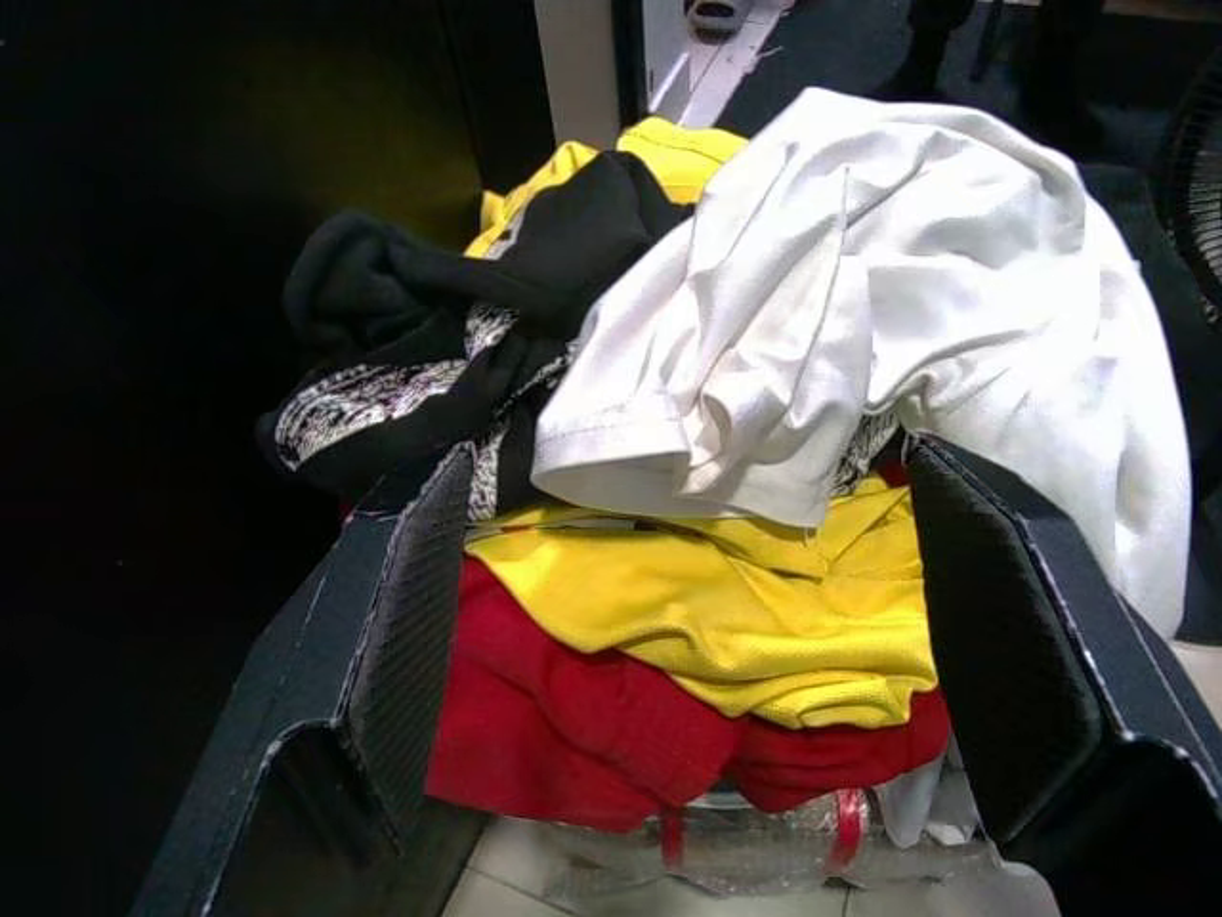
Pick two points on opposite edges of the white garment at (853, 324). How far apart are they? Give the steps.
Actual size: about 18.8 cm
Edges: (627, 274), (1175, 395)
Size in pixels = sqrt((1175 - 627)^2 + (395 - 274)^2) = 561 px
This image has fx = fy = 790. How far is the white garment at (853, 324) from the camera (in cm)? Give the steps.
Depth = focal length * actual size / size in pixels = 790 * 18.8 / 561 = 26.5 cm
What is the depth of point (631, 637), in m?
0.26
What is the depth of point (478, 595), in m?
0.29
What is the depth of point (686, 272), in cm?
25.7
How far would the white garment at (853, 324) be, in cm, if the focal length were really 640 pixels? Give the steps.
Depth = focal length * actual size / size in pixels = 640 * 18.8 / 561 = 21.4 cm
